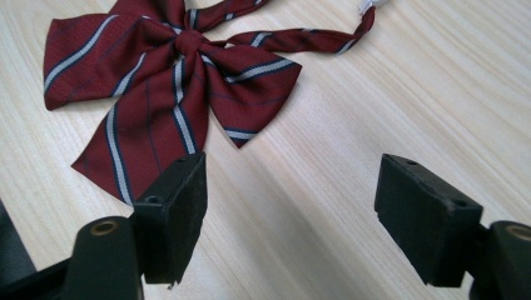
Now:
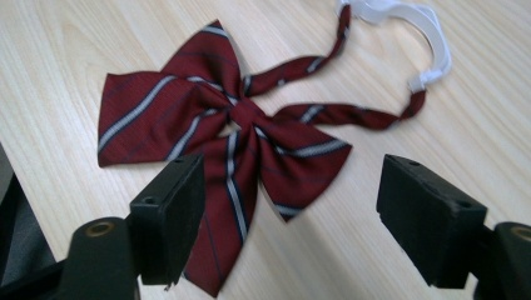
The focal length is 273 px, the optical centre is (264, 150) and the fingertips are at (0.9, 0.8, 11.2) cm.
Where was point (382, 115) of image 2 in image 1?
[332, 36]
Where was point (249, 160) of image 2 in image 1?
[197, 87]
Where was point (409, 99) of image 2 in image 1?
[359, 22]
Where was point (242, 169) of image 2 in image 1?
[189, 96]
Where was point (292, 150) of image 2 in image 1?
[240, 74]
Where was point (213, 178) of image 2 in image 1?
[161, 108]
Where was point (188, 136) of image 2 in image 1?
[135, 70]
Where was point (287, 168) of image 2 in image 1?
[237, 93]
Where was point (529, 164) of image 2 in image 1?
[485, 75]
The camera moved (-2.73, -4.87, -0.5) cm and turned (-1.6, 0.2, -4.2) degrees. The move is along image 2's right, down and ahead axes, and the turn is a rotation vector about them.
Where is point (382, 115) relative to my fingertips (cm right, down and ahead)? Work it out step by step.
In image 1: (332, 36)
Lens distortion: small
Corrected for the turn = (332, 36) rotated by (1.6, -0.2, 4.2) degrees = (340, 32)
Parallax in y = 32 - 115 = -83 px
Pixels from centre = 32 - 150 = -118 px
Depth = (focal length * move down - pixels from centre * move ahead) / parallax = (273 * (-4.87) - (-118) * (-0.5)) / (-83) = (-1329.51 - 59) / (-83) = -1388.51 / (-83) = 16.7 cm
Right of the camera = (x - centre x) * depth / focal length = (382 - 264) * 16.7 / 273 = 7.2 cm
Down from the camera = (y - centre y) * depth / focal length = (115 - 150) * 16.7 / 273 = -2.1 cm
Offset = (right, down, depth) - fingertips = (7.2, -2.1, 16.7) - (0.9, 0.8, 11.2) = (6.3, -2.9, 5.5) cm
If I closed now, would that point be between the fingertips? no
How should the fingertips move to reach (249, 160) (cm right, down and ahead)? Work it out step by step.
In image 1: (197, 87)
Lens distortion: small
Corrected for the turn = (197, 87) rotated by (1.6, -0.2, 4.2) degrees = (201, 74)
Parallax in y = 74 - 160 = -86 px
Pixels from centre = 74 - 150 = -76 px
Depth = (focal length * move down - pixels from centre * move ahead) / parallax = (273 * (-4.87) - (-76) * (-0.5)) / (-86) = (-1329.51 - 38) / (-86) = -1367.51 / (-86) = 15.9 cm
Right of the camera = (x - centre x) * depth / focal length = (249 - 264) * 15.9 / 273 = -0.9 cm
Down from the camera = (y - centre y) * depth / focal length = (160 - 150) * 15.9 / 273 = 0.6 cm
Offset = (right, down, depth) - fingertips = (-0.9, 0.6, 15.9) - (0.9, 0.8, 11.2) = (-1.8, -0.2, 4.7) cm
If I closed now, would that point be between the fingertips? no
